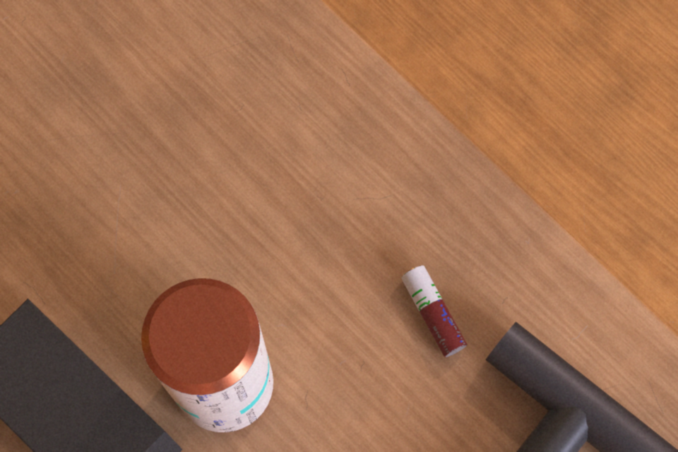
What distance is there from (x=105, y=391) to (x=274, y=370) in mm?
108

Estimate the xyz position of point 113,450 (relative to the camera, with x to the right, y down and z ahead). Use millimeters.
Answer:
(-108, 108, 620)

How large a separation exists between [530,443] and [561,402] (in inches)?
1.05

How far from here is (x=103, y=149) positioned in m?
0.74

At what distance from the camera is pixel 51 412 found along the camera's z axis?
2.050ft

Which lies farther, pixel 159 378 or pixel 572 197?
pixel 572 197

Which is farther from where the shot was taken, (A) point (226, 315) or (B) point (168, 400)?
(B) point (168, 400)

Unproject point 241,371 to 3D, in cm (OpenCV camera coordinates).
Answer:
(-4.3, 6.4, 56.9)

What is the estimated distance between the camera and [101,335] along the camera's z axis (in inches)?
27.86

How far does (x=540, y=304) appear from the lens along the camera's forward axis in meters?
0.71

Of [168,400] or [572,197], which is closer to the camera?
[168,400]

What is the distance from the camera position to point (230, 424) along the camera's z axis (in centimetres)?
66.5

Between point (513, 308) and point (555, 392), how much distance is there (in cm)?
5.8

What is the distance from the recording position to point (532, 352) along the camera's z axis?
2.227 feet

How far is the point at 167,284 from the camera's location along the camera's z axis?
2.349 ft

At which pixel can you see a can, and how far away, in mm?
[209,354], 569 mm

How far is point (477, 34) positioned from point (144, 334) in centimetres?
124.1

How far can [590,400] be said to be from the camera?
67.1 centimetres
